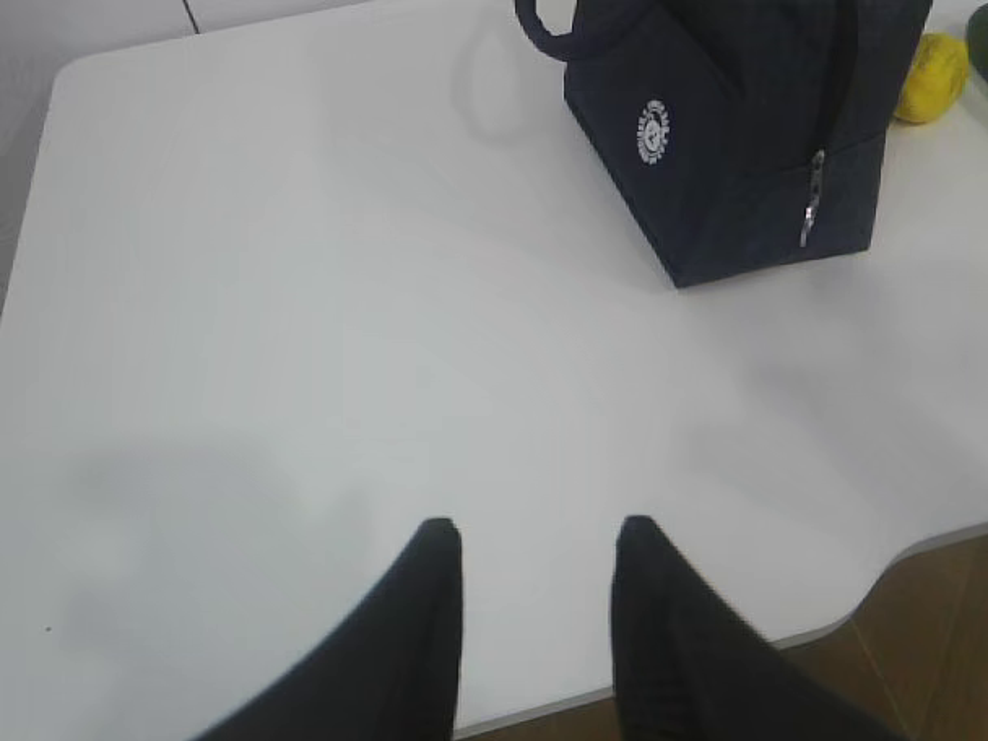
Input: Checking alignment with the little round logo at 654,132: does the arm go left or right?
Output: right
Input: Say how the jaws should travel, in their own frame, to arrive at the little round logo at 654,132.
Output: 70mm to the right / 32mm up / 366mm forward
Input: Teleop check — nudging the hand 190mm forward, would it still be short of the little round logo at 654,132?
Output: yes
